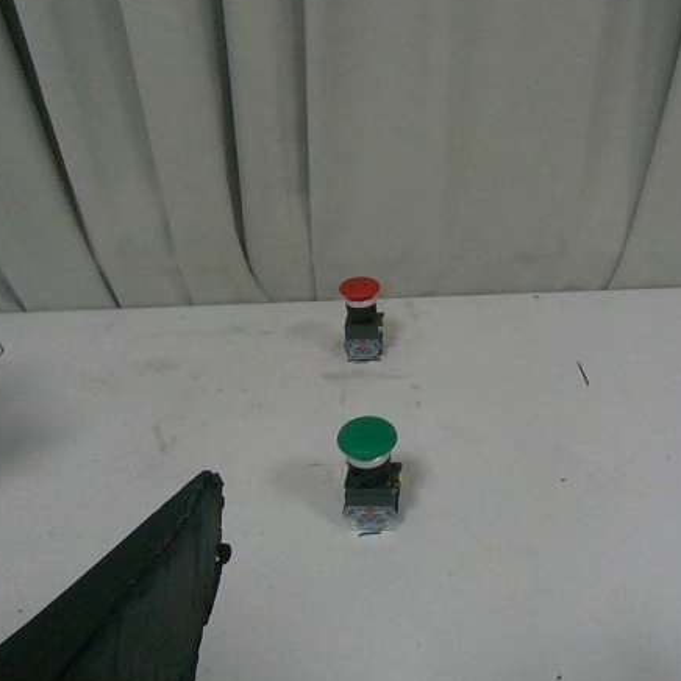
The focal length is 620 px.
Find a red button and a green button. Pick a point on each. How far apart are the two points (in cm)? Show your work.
Red button: pixel (358, 288), depth ≈ 57.9 cm
Green button: pixel (367, 436), depth ≈ 40.3 cm
Offset across the image ≈ 11.1 cm
Depth offset = 57.9 - 40.3 = 17.6 cm
Straight-line distance = √(offset across the image² + depth offset²) = √(11.1² + 17.6²) = 20.8 cm
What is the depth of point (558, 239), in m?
0.670
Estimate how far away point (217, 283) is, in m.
0.692
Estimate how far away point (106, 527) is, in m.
0.440
